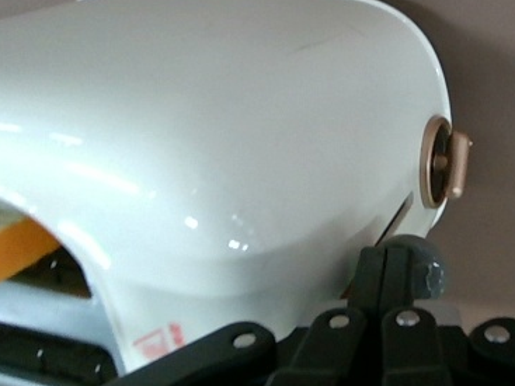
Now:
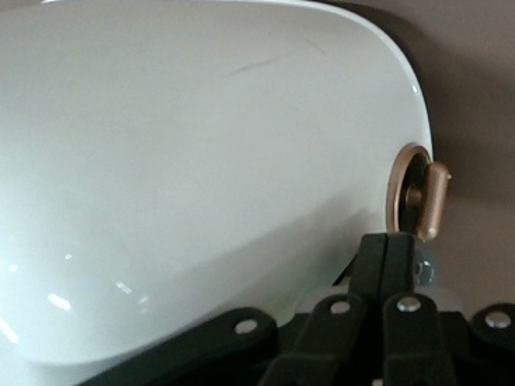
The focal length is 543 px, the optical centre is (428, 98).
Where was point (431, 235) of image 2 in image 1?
[456, 194]
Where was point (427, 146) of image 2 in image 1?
[448, 118]
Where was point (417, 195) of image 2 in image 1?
[443, 161]
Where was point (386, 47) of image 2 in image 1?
[410, 29]
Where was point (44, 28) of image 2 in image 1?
[116, 20]
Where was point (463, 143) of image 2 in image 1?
[478, 116]
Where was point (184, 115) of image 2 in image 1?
[271, 87]
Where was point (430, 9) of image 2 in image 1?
out of view
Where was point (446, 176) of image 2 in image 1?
[468, 143]
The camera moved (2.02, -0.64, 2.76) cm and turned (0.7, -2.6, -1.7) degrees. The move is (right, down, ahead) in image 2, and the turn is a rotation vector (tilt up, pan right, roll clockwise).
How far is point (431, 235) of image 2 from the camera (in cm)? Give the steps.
In image 1: (456, 194)
Lens distortion: small
Without the rotation = (456, 194) rotated by (-0.7, 2.6, 1.7) degrees = (478, 202)
Parallax in x = 478 - 431 = 47 px
Pixels from centre = 478 - 428 = 50 px
Depth = (focal length * move right - pixels from centre * move ahead) / parallax = (543 * 2.02 - 50 * 2.76) / 47 = (1096.86 - 138) / 47 = 958.86 / 47 = 20.4 cm
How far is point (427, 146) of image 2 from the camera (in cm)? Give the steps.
In image 1: (448, 118)
Lens distortion: small
Without the rotation = (448, 118) rotated by (-0.7, 2.6, 1.7) degrees = (472, 126)
Parallax in x = 472 - 427 = 45 px
Pixels from centre = 472 - 428 = 44 px
Depth = (focal length * move right - pixels from centre * move ahead) / parallax = (543 * 2.02 - 44 * 2.76) / 45 = (1096.86 - 121.44) / 45 = 975.42 / 45 = 21.7 cm
